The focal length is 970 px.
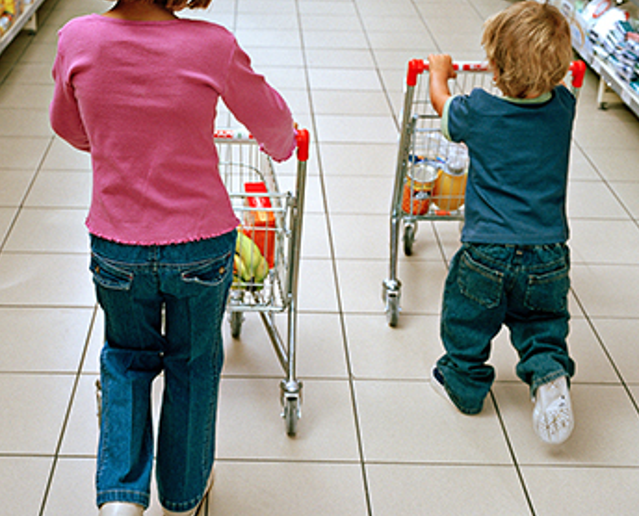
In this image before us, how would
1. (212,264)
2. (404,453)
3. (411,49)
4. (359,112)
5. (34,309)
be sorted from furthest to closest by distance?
1. (411,49)
2. (359,112)
3. (34,309)
4. (404,453)
5. (212,264)

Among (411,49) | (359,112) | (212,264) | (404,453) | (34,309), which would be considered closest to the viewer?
(212,264)

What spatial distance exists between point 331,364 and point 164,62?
5.23 ft

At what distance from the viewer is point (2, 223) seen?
3.98 metres

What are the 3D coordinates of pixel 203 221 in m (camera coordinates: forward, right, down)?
(2.02, -0.24, -0.08)

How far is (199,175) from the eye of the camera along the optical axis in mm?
1996

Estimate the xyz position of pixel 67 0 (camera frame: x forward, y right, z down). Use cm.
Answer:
(732, -193, -198)

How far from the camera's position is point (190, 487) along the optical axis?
2.36m

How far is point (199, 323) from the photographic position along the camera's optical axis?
84.8 inches

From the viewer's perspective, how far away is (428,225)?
422cm

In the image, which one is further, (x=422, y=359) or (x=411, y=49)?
(x=411, y=49)

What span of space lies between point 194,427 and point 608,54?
4.00 meters

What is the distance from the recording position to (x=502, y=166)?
276cm

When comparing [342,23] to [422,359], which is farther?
[342,23]

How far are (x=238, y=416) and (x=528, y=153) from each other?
1.14 m

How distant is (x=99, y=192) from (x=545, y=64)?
1295 mm

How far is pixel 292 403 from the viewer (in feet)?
9.25

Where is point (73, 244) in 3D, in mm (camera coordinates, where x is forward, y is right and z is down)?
(3858, -992, -56)

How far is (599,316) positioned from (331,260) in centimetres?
101

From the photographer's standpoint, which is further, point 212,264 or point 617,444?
point 617,444

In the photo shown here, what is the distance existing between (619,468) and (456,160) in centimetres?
105

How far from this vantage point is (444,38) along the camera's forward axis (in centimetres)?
669

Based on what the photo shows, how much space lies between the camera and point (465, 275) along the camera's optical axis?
2.86m
